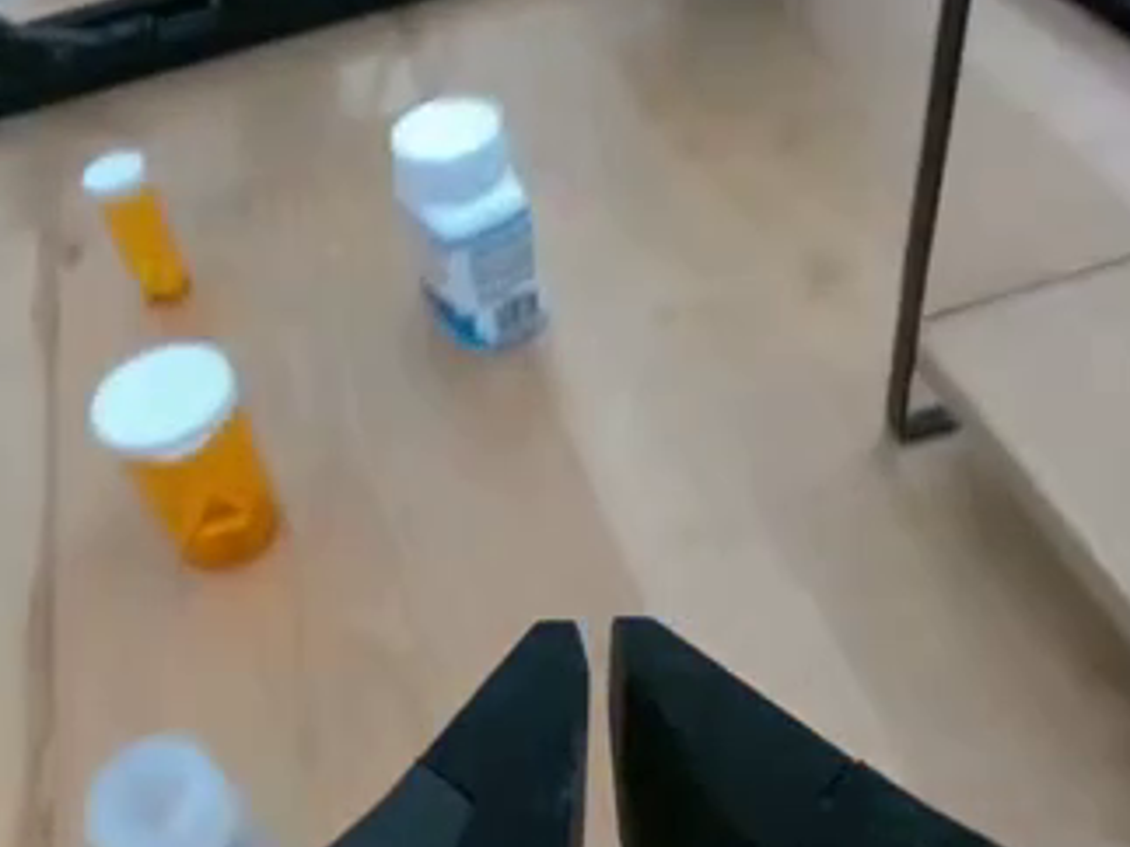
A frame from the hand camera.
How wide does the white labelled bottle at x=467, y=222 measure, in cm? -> 3.9
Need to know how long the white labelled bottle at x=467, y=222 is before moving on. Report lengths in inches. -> 3.6
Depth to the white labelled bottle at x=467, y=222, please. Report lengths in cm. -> 39.3
